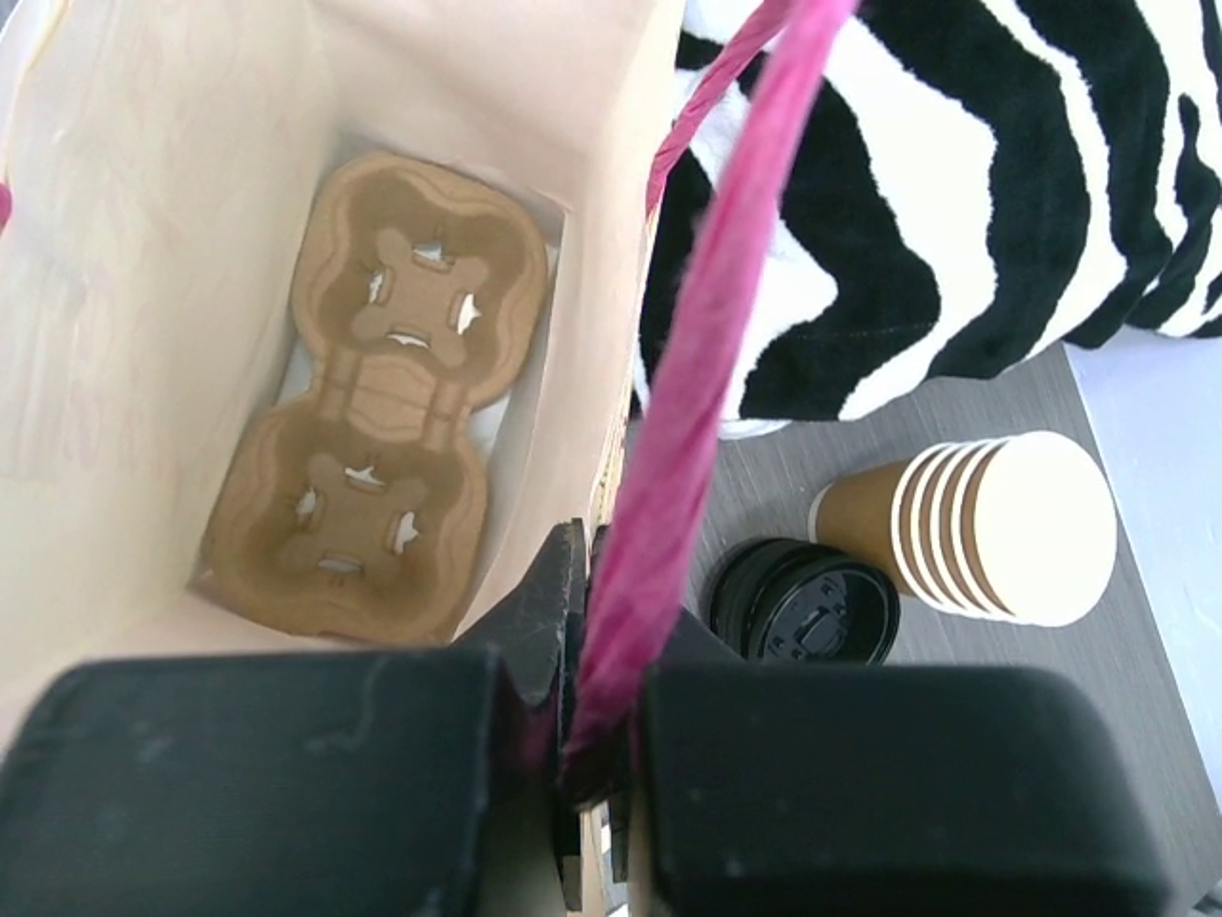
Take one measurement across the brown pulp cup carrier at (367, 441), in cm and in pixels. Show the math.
Real size ≈ 19.5 cm
Edge pixels: (318, 634), (438, 167)
Size in the image = √((438 - 318)² + (634 - 167)²) = 482 px
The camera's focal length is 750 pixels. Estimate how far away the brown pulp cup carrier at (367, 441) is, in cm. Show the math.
Distance = focal length × real size / size in the image = 750 × 19.5 / 482 = 30.3 cm
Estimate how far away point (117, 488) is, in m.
0.21
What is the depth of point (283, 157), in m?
0.26
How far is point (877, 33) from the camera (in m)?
0.32
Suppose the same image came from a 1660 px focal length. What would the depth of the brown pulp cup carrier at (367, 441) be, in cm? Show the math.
Distance = focal length × real size / size in the image = 1660 × 19.5 / 482 = 67.2 cm
